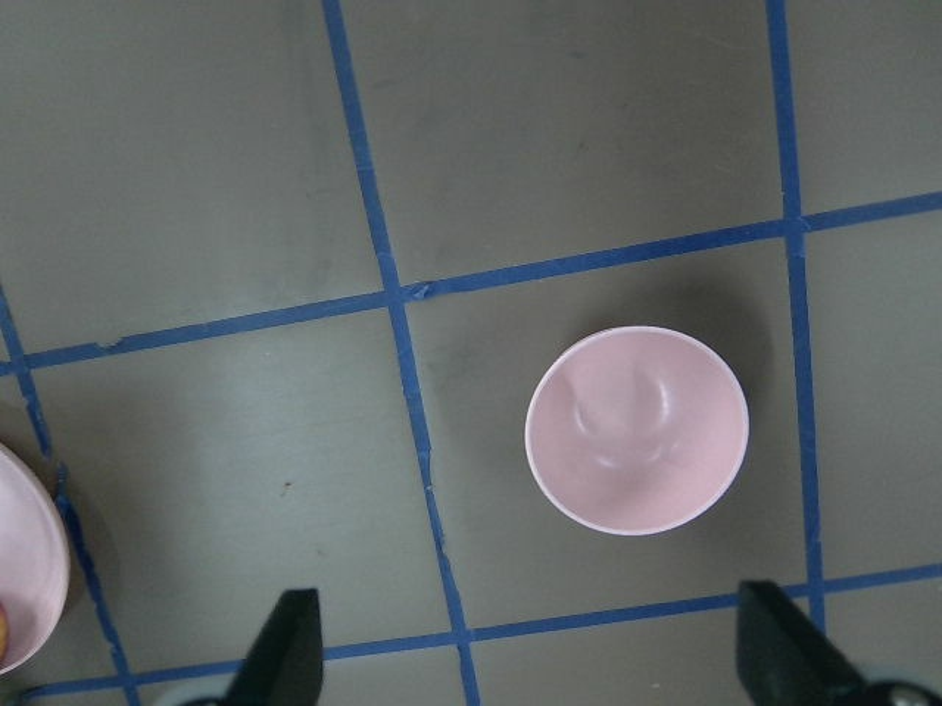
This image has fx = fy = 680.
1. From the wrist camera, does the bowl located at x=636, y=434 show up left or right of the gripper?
Right, no doubt.
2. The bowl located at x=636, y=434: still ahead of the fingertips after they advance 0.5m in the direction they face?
nope
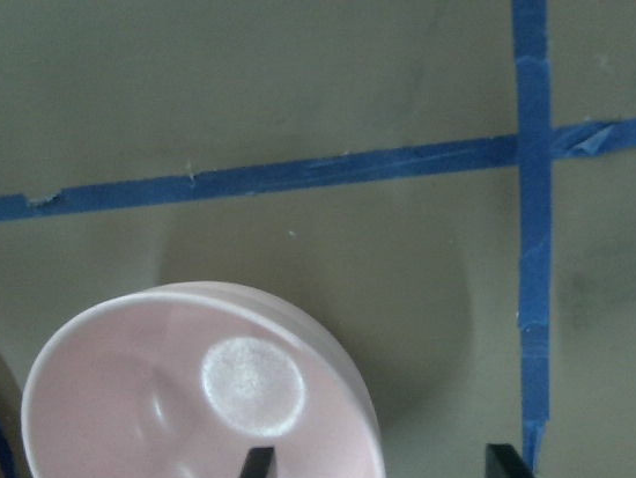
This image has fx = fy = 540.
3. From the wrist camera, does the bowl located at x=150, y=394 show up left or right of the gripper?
Left, no doubt.
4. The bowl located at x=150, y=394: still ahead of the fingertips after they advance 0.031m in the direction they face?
yep
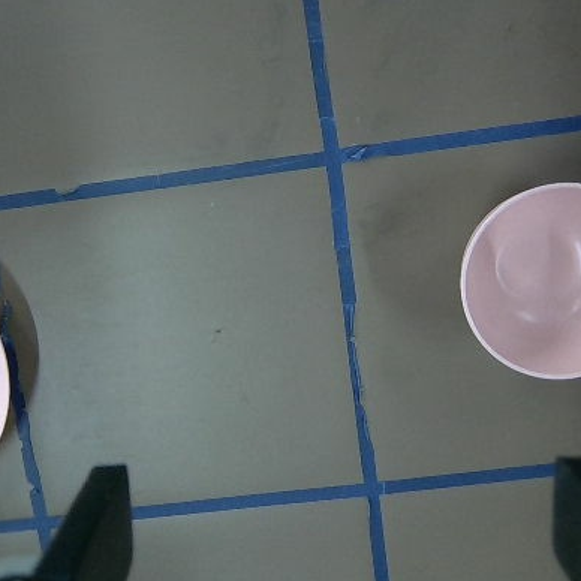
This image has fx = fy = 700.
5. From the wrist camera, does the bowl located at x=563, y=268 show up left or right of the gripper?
Right, no doubt.
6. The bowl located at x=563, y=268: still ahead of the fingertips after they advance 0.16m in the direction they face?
yep
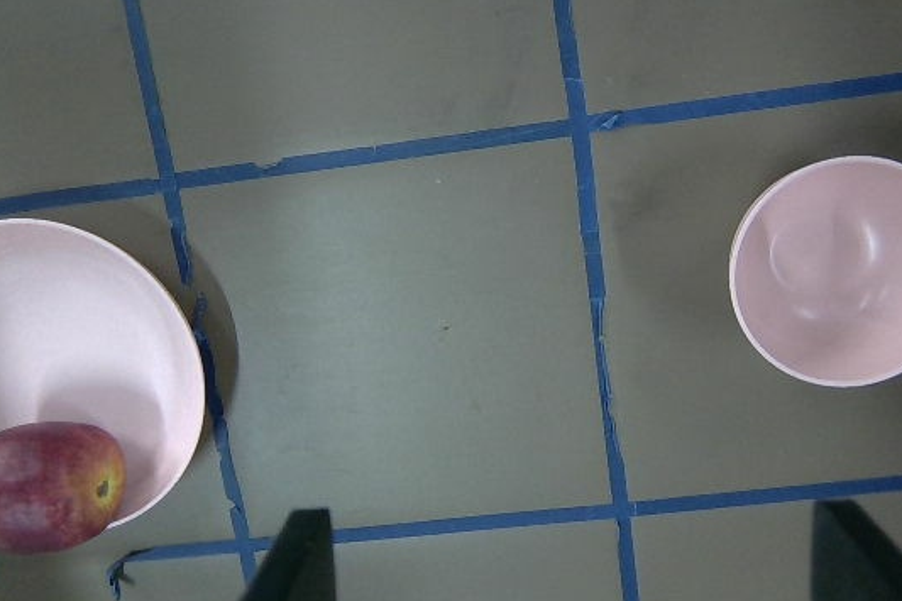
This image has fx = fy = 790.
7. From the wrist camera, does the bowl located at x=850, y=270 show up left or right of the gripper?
Right, no doubt.
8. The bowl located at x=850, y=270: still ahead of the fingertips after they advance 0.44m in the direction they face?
nope
